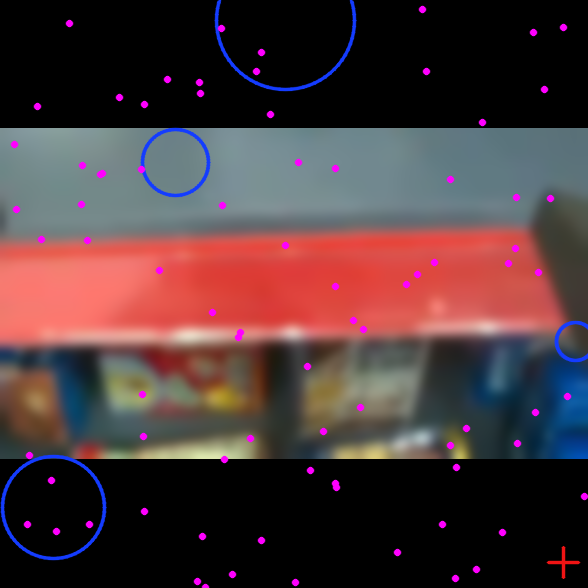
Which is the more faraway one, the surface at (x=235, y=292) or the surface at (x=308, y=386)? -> The surface at (x=308, y=386)
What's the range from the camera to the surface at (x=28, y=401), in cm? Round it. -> 58 cm
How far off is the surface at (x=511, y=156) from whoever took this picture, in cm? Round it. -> 28 cm
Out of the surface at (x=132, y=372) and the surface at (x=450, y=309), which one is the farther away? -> The surface at (x=132, y=372)
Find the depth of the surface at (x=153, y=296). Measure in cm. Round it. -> 24 cm
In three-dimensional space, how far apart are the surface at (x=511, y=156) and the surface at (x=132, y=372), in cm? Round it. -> 43 cm
